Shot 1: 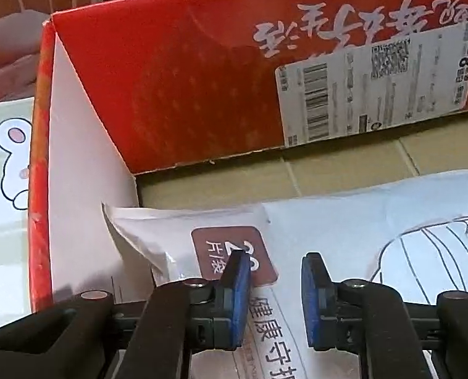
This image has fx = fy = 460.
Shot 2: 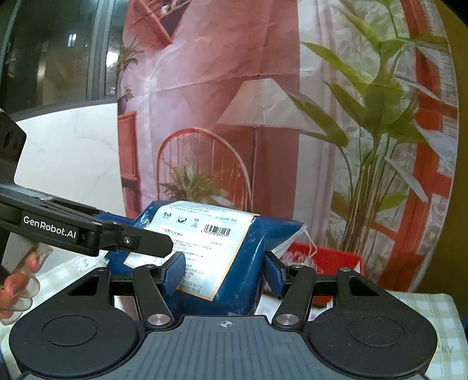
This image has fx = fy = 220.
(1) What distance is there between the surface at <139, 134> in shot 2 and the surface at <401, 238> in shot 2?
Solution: 93.5 centimetres.
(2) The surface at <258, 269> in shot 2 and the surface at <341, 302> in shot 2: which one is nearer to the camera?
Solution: The surface at <341, 302> in shot 2.
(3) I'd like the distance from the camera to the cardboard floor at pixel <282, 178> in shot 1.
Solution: 27.1 centimetres.
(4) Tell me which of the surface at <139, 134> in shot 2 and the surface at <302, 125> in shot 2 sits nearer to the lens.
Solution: The surface at <302, 125> in shot 2.
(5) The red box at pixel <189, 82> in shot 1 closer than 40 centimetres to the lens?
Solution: Yep.
